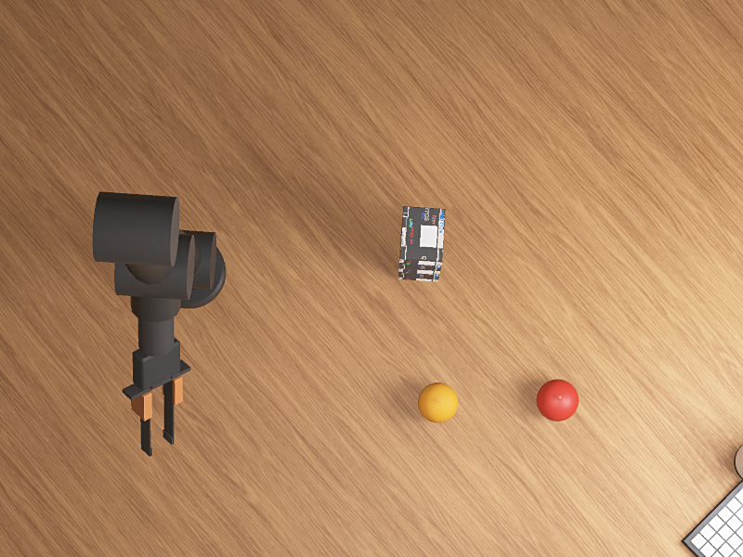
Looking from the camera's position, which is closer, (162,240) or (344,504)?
(162,240)

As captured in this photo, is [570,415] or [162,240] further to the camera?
[570,415]

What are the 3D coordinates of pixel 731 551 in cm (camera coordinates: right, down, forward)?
(53.6, 40.7, 291.7)

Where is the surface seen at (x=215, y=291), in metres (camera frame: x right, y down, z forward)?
(-0.235, 0.019, 2.964)

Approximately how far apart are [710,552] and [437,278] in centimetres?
57.8

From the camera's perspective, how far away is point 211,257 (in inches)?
111.85

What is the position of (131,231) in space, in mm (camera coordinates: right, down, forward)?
(-283, -55, 2312)

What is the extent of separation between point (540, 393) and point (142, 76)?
0.790m

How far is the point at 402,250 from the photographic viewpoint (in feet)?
9.239

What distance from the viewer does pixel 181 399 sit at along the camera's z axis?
105.94 inches

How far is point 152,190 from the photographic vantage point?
3023mm

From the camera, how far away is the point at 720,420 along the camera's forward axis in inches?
116.77

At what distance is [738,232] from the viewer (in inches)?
118.60

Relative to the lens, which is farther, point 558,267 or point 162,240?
point 558,267

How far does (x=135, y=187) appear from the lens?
3024 millimetres

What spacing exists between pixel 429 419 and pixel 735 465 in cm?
46.5

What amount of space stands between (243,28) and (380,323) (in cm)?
51.3

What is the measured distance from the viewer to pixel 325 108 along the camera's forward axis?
304.4 cm

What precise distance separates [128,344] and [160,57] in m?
0.455

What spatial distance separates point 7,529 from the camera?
2.939 m

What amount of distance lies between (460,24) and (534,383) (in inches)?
22.65
